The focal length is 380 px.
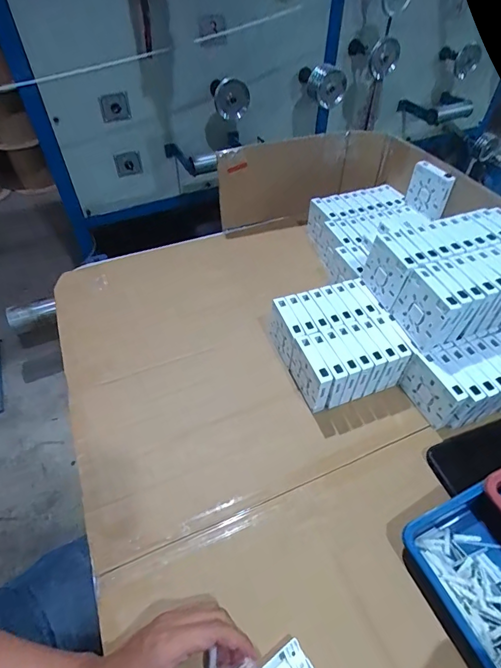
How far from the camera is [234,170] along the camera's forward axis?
2.744ft

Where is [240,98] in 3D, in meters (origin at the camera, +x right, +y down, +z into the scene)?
(-0.032, -0.781, 1.268)

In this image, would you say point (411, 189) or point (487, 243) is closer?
point (487, 243)

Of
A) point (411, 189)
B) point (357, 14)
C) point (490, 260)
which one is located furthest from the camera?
point (357, 14)

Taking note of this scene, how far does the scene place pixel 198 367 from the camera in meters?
0.65

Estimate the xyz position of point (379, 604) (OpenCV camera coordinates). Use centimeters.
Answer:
(14.4, 30.2, 42.7)

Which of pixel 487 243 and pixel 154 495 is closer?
pixel 154 495

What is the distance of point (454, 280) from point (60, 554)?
2.134ft

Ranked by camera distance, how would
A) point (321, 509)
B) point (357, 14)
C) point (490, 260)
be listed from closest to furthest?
point (321, 509), point (490, 260), point (357, 14)

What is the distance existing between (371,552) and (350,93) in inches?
66.97

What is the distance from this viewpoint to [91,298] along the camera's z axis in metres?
0.85

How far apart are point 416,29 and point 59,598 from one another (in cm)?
184.0

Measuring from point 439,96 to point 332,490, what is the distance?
1.90 m

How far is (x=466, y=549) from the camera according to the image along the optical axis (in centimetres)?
44.7

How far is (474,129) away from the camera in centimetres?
190.3

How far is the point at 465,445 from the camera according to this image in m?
0.54

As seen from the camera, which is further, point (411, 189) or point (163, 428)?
point (411, 189)

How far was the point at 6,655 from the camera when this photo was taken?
337 millimetres

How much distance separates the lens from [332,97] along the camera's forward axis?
133.2cm

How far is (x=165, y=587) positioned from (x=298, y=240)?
72.9 centimetres

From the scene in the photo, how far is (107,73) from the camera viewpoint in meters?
1.05

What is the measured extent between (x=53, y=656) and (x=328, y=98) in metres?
1.56

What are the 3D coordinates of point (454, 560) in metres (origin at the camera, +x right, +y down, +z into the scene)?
(0.236, 0.262, 0.441)
